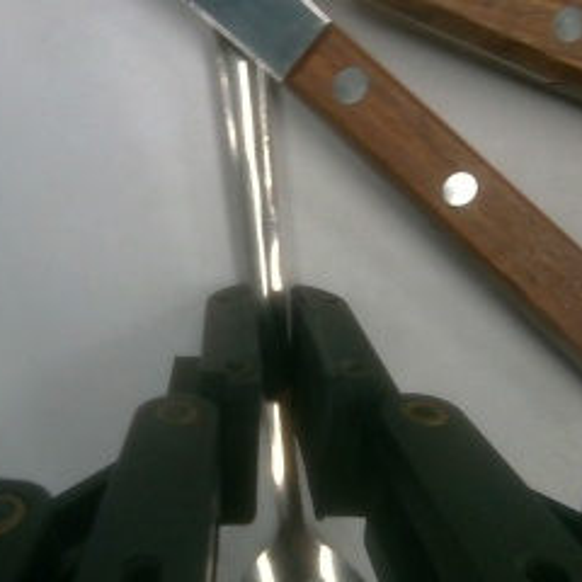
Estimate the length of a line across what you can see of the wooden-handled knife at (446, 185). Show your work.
Actual size ≈ 1.3 cm
Edge pixels: (425, 209), (476, 154)
Size in the image = √((476 - 425)² + (209 - 154)²) = 75 px
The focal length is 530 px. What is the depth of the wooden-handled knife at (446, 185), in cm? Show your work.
Depth = focal length · actual size / size in the image = 530 · 1.3 / 75 = 9.2 cm
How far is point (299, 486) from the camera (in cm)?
9.5
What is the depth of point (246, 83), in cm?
10.1
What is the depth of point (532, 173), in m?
0.106
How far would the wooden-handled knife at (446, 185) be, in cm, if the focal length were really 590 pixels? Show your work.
Depth = focal length · actual size / size in the image = 590 · 1.3 / 75 = 10.2 cm
